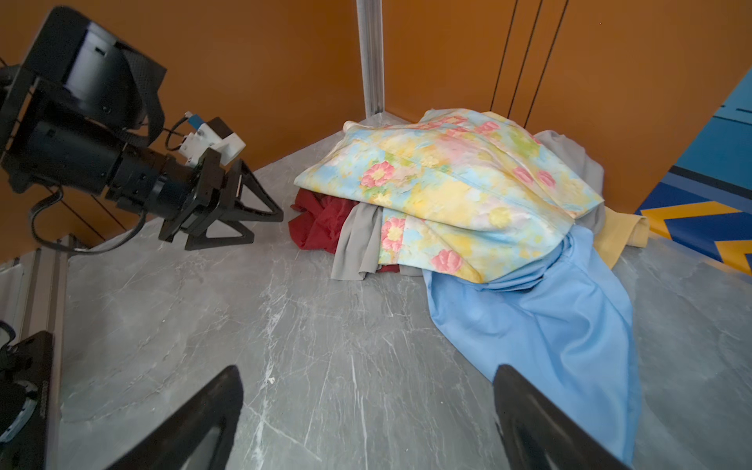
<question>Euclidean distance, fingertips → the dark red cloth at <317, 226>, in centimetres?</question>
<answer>32.1 cm.</answer>
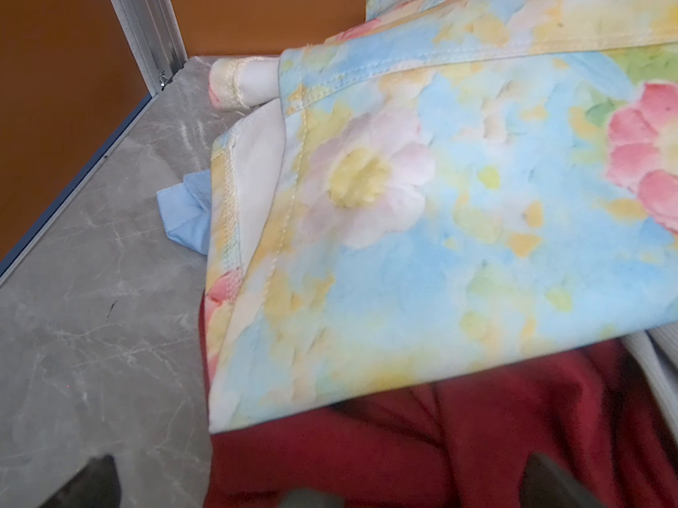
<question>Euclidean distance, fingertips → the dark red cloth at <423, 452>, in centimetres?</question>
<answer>4.9 cm.</answer>
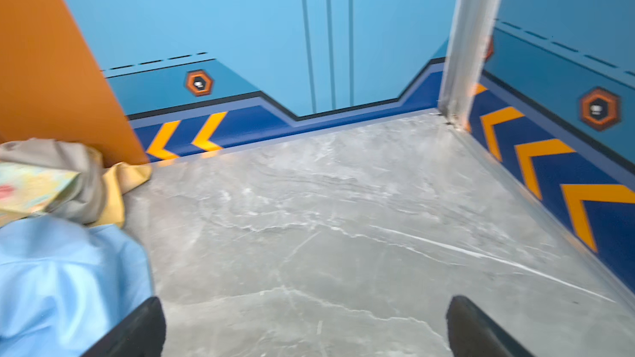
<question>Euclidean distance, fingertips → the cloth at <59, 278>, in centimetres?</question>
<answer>30.6 cm.</answer>
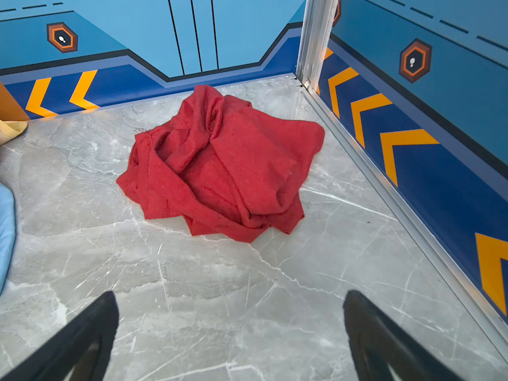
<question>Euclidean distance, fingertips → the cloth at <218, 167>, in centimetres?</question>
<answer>17.4 cm.</answer>
